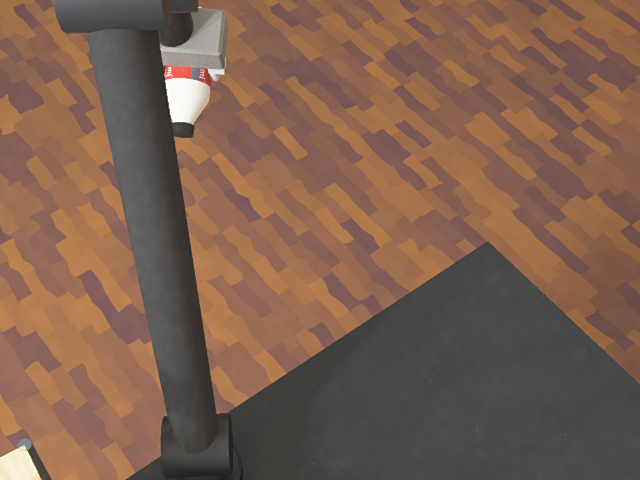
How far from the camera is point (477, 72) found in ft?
9.773

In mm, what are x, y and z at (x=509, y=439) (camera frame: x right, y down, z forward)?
(248, 261, 1330)

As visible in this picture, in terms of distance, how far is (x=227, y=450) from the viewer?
46.83 inches

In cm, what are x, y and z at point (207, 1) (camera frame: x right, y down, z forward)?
(-35.2, -74.6, 317.8)

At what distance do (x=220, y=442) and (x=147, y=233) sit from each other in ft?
1.173

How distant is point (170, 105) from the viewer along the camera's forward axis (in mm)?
1292

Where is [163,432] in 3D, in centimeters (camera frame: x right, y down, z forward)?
(-18.4, 22.7, 119.7)

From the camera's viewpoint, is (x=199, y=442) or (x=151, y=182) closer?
(x=151, y=182)

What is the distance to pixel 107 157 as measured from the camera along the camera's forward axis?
2798mm

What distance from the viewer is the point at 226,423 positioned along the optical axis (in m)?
1.203

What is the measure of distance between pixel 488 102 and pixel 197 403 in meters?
1.972

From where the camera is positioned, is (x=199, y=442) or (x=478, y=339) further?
(x=478, y=339)

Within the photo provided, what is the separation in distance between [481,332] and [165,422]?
0.473 meters

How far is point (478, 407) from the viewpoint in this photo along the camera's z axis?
1.358 metres

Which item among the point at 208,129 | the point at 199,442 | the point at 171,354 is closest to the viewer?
the point at 171,354

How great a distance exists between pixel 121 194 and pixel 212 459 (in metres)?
0.409

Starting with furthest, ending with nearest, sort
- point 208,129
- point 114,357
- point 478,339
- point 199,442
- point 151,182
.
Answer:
point 208,129, point 114,357, point 478,339, point 199,442, point 151,182

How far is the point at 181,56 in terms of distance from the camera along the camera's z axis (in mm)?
1166

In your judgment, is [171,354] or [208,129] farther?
[208,129]

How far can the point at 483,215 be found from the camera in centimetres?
266.4

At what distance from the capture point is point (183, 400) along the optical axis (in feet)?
3.656

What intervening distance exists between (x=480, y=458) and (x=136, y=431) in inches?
46.53

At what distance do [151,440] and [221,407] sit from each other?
0.570 feet
